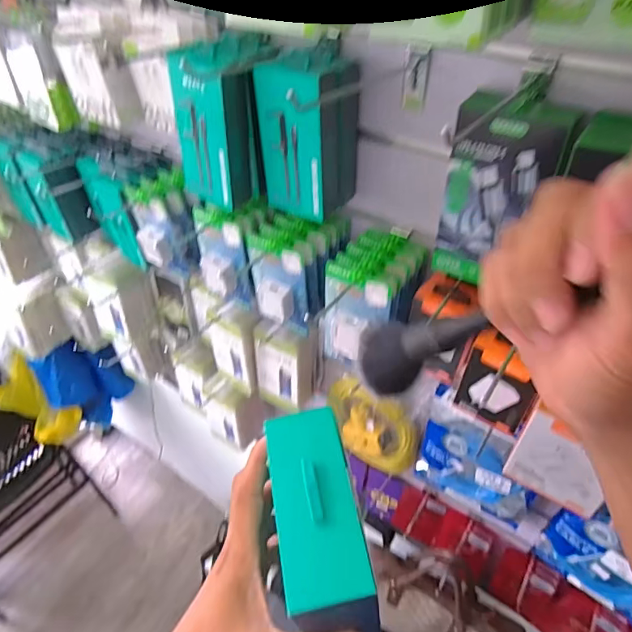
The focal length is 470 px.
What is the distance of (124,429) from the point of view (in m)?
2.176

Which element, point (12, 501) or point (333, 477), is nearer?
point (333, 477)

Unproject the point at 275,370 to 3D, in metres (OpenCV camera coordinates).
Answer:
(-0.069, 0.094, 0.819)

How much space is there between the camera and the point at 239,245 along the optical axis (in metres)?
0.610

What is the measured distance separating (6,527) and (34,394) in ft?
1.923

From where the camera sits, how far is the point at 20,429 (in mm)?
1640

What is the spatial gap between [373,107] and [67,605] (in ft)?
6.348

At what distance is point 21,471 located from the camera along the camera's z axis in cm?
167.8

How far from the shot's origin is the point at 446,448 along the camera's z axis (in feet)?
2.384

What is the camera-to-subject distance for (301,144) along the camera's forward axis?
1.618 feet

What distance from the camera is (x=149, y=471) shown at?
2042 millimetres

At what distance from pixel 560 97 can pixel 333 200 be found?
0.242 m

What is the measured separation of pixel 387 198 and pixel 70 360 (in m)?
1.147

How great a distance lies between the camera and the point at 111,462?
2.093 m

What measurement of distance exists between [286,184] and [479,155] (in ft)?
0.704

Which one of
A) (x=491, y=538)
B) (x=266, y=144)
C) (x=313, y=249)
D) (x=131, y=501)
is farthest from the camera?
(x=131, y=501)

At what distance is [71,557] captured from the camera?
1748 millimetres

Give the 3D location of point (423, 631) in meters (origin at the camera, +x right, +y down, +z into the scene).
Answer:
(0.219, 0.643, 0.966)

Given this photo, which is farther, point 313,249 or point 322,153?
point 313,249

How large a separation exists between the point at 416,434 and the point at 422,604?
1.305 ft

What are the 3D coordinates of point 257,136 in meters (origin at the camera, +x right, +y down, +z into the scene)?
(-0.065, -0.198, 0.523)

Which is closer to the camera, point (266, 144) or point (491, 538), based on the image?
point (266, 144)

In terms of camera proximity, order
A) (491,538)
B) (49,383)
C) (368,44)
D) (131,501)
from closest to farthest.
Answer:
1. (368,44)
2. (491,538)
3. (49,383)
4. (131,501)
